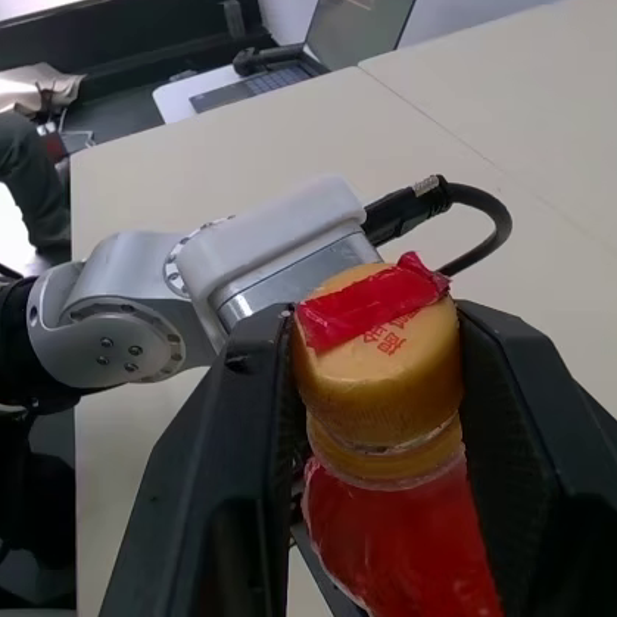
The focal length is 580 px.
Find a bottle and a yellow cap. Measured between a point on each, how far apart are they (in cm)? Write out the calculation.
Bottle: pixel (388, 507), depth ≈ 10.6 cm
Yellow cap: pixel (382, 389), depth ≈ 8.4 cm
Gap across the image ≈ 2.7 cm
Depth gap = 10.6 − 8.4 = 2.2 cm
Straight-line distance = √(gap across the image² + depth gap²) = √(2.7² + 2.2²) = 3.5 cm
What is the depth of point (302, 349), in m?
0.091
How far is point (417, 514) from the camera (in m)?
0.105
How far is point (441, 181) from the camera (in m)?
0.162
